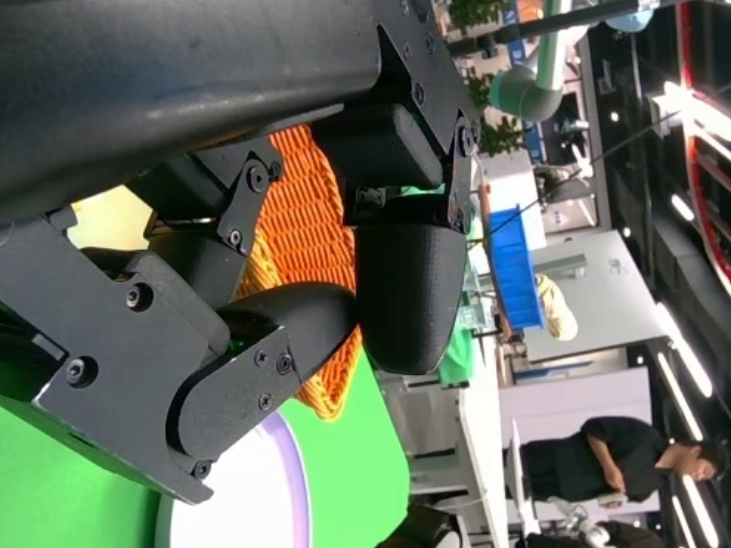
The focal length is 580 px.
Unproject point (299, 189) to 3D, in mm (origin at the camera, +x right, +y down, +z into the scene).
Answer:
(-61, -78, 539)

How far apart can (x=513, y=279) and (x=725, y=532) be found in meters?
5.593

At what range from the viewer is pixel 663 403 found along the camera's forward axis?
17.753ft

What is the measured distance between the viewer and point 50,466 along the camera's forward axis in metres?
0.306

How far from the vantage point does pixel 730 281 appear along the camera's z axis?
4.898m

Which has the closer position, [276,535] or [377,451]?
[276,535]

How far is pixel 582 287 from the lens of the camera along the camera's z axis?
61.15 inches

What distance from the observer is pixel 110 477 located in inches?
13.41

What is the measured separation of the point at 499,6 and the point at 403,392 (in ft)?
5.780

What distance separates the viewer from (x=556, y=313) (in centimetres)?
123.5

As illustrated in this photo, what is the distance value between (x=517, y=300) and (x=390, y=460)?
511 mm

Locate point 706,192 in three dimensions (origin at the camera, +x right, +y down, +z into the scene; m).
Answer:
(3.160, -0.750, 5.173)

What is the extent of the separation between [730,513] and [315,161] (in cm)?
626.7

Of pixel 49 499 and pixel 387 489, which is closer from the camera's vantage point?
pixel 49 499

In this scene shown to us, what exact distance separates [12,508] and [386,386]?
3.201ft

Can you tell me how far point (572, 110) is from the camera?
211.08 inches

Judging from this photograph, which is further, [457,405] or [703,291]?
[703,291]

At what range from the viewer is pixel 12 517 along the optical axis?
0.925 ft

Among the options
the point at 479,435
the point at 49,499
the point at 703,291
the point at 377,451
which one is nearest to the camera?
the point at 49,499

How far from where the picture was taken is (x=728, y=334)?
15.844 feet

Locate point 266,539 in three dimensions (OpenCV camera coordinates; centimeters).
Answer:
(-7.9, 21.2, 47.7)

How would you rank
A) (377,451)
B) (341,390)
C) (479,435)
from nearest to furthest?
(341,390) → (377,451) → (479,435)
